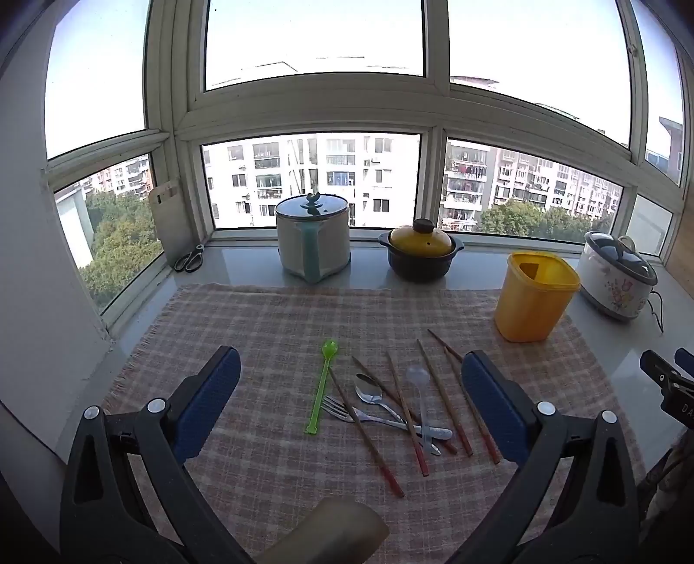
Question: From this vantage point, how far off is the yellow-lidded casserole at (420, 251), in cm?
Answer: around 54.3 cm

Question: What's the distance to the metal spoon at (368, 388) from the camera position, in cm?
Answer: around 35.3 cm

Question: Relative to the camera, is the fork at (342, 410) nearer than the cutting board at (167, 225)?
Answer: yep

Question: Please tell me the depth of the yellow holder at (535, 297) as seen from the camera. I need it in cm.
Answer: around 34.9 cm

